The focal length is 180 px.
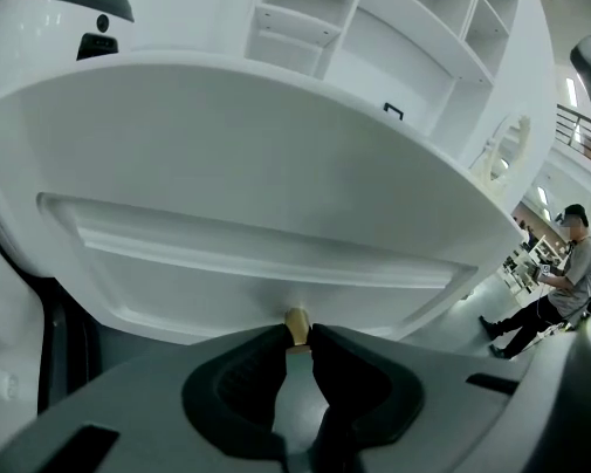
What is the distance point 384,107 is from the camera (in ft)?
2.374

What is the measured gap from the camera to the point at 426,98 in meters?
0.686

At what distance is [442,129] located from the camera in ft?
2.407

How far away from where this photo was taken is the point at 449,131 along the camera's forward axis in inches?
27.42

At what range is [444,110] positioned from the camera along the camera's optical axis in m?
0.708

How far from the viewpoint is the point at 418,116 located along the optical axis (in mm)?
755

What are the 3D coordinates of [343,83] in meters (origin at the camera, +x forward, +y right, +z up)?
(0.648, 0.215, 0.698)

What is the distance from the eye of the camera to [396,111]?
735 millimetres

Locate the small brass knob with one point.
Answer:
[295,321]

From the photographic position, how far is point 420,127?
794 mm
